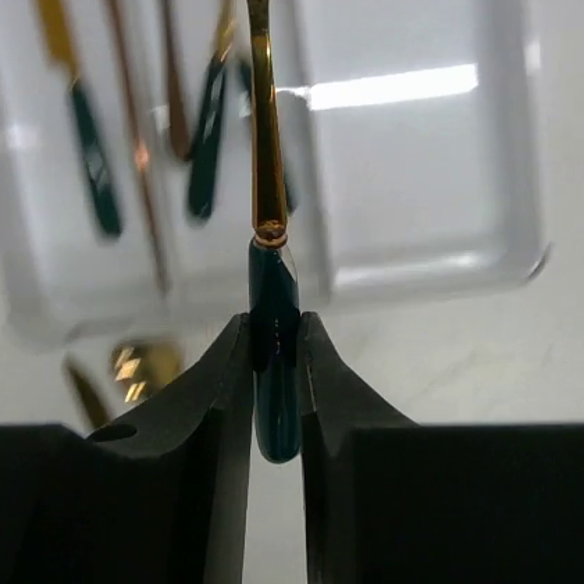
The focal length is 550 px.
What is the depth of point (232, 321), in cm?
13.5
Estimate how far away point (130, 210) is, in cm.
29.3
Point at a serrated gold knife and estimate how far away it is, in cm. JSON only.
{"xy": [54, 28], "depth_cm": 27.8}
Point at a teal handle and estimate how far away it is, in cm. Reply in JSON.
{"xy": [95, 163], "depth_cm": 28.9}
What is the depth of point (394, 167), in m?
0.291
